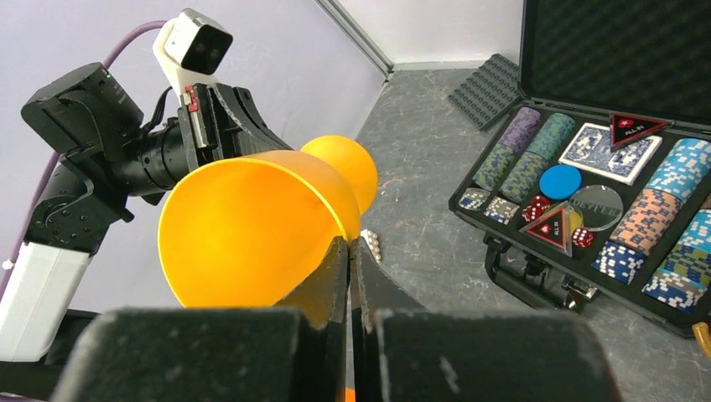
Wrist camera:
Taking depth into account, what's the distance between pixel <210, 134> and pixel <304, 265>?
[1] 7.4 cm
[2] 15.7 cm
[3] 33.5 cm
[2]
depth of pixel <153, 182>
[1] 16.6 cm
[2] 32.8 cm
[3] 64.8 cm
[2]
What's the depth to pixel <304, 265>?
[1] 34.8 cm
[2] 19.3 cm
[2]
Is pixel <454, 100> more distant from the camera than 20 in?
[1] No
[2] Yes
[2]
